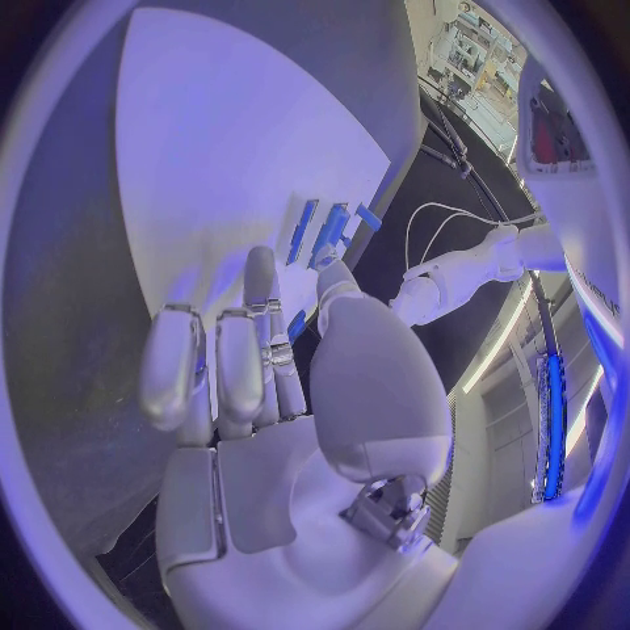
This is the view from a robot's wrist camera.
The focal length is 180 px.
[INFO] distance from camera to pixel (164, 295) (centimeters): 7.6
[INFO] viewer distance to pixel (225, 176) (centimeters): 6.8
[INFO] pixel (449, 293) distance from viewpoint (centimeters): 32.4
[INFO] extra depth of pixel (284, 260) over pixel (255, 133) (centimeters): 10.5
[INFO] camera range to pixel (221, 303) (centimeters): 12.6
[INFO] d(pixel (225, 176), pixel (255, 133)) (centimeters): 2.2
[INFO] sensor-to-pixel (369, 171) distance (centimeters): 21.0
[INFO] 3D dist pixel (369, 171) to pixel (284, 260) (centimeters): 16.7
